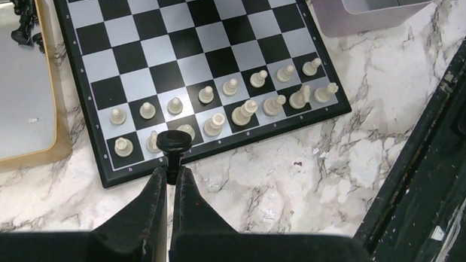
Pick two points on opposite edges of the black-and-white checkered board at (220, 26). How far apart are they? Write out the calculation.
Real span ≈ 27.7 cm
Edges: (72, 69), (304, 3)
Apparent span = sqrt((304 - 72)^2 + (69 - 3)^2) = 241 px
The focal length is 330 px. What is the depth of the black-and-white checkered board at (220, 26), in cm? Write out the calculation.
Distance = focal length * real span / apparent span = 330 * 27.7 / 241 = 37.9 cm
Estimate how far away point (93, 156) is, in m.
0.341
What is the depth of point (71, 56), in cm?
34.5
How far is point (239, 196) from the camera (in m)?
0.347
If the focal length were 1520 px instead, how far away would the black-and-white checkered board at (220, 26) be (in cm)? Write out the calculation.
Distance = focal length * real span / apparent span = 1520 * 27.7 / 241 = 174.7 cm
